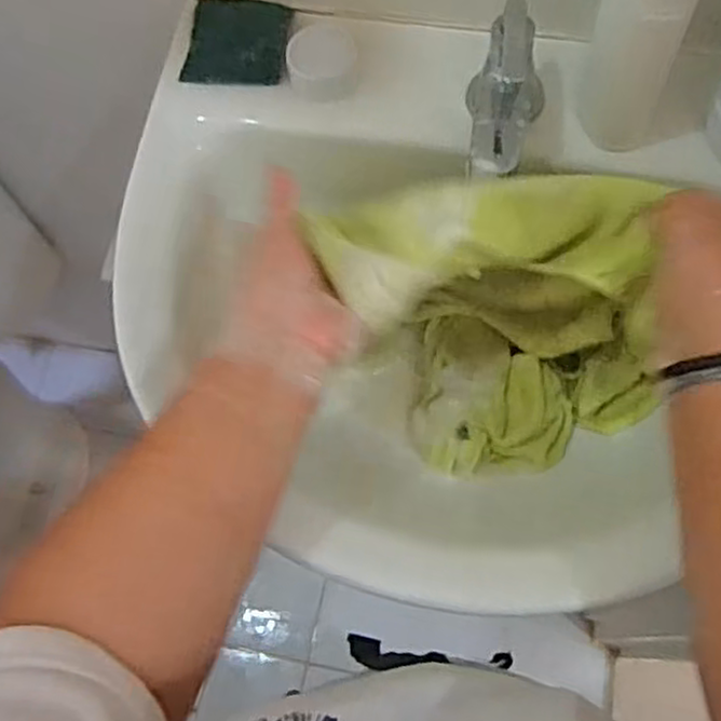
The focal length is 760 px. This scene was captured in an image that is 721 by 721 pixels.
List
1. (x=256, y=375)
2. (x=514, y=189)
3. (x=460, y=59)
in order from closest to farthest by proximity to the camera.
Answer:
(x=256, y=375)
(x=514, y=189)
(x=460, y=59)

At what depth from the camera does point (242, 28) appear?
52.5 centimetres

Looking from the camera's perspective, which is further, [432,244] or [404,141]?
[404,141]

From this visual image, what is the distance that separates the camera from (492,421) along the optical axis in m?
0.518

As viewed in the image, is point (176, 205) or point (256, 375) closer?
point (256, 375)

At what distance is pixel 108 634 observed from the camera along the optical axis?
0.314 metres

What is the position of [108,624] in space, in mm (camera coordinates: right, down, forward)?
(-103, 108, 315)

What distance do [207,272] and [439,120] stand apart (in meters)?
0.189

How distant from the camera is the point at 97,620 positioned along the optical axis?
0.316 meters

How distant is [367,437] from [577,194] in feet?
0.747

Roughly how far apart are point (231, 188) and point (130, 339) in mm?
128

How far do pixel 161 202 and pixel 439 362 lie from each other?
21.9cm

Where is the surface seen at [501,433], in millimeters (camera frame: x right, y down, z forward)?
(96, 50, 517)

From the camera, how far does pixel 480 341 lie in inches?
21.19

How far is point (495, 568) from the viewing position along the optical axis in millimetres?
512

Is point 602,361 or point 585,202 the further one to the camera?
point 602,361

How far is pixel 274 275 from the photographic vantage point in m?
0.398

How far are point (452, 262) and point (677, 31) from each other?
0.174m

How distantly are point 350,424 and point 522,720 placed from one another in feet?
0.847

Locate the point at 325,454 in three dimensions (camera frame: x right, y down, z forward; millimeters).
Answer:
(-24, 65, 528)

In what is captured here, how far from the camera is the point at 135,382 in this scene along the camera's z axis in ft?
1.527

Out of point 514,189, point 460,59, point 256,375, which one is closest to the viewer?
point 256,375

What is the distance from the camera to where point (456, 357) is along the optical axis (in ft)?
1.746
